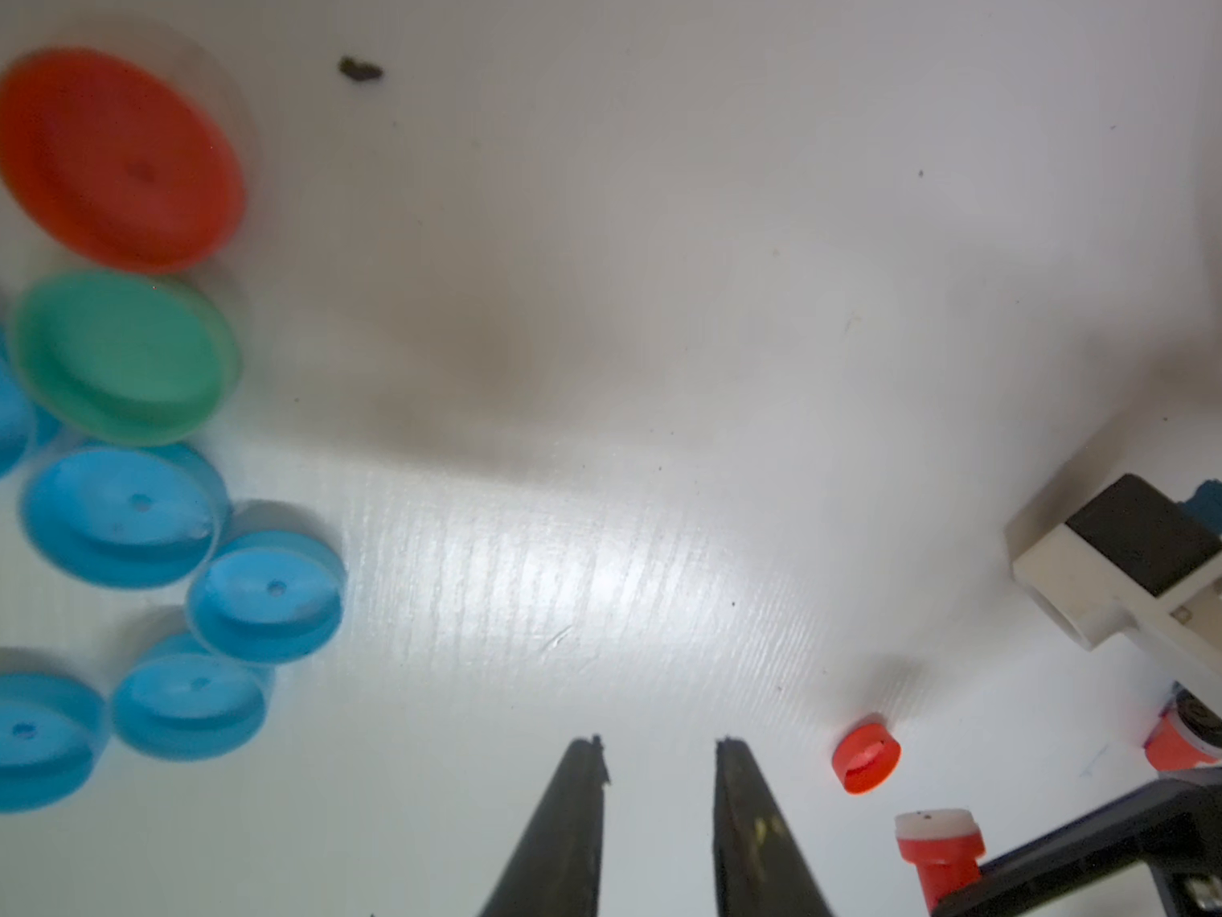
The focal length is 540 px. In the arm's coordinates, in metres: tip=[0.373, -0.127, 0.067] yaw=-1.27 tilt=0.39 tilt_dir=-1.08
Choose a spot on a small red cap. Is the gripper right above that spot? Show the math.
Small red cap: at (867, 754)
Spot straight below the gripper: (585, 594)
Gap right in the picture ≈ 0.105 m
Gap up in the picture ≈ -0.096 m
Picture right, in the arm's axes = (cos(yaw), sin(yaw)) = (cos(-1.27), sin(-1.27)) = (0.296, -0.955)
Picture up, in the arm's axes = (-sin(yaw), cos(yaw)) = (0.955, 0.296)
Move = gap right × picture right + gap up × picture up = 0.105 × (0.296, -0.955) + (-0.096) × (0.955, 0.296) = (-0.061, -0.129) m
New position = tip + move = (0.373, -0.127) + (-0.061, -0.129) = (0.312, -0.256) m
Length of the move = √((-0.061)² + (-0.129)²) = 0.143 m
Lined up (within 0.02 m)? 0.143 ≥ 0.02, so no
